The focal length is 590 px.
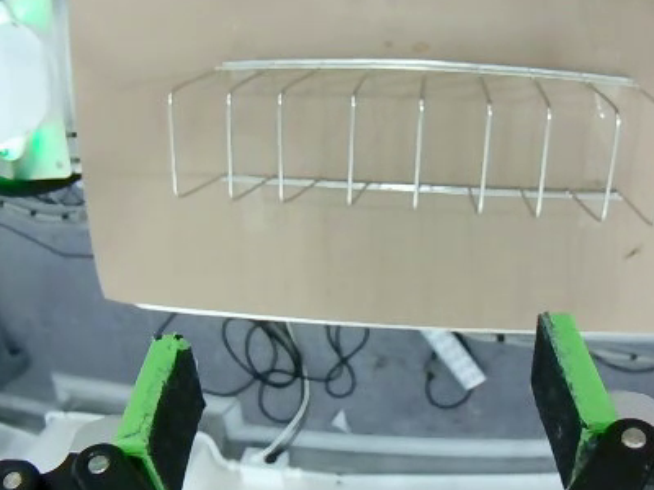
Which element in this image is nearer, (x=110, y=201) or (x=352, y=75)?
(x=352, y=75)

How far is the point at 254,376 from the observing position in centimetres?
164.3

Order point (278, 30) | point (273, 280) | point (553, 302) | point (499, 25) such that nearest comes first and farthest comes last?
point (499, 25), point (278, 30), point (553, 302), point (273, 280)

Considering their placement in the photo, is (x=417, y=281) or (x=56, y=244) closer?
(x=417, y=281)

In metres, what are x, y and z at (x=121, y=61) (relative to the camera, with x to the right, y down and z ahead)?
(-0.166, -0.143, 0.440)

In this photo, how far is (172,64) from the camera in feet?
1.422

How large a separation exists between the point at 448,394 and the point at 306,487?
0.469 metres

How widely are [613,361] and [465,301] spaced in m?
1.180

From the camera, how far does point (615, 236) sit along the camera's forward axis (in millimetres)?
417

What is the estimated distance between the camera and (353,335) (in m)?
1.542

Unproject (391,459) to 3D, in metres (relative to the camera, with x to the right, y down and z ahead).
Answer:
(0.174, 0.612, 1.612)

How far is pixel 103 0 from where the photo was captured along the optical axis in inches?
16.71

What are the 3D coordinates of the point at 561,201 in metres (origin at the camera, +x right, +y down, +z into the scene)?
(0.173, -0.031, 0.416)

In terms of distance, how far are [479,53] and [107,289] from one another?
1.246ft

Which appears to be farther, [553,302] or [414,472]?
[414,472]

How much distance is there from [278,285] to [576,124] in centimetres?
26.3

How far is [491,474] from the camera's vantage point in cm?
154.2

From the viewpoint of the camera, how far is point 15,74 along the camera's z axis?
0.551 meters

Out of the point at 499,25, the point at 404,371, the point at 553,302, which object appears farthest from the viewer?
the point at 404,371

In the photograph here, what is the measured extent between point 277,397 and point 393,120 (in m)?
1.364

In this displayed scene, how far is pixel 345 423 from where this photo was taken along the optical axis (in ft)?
5.426

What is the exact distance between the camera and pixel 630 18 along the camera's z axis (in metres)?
0.357

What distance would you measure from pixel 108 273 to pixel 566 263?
0.391m
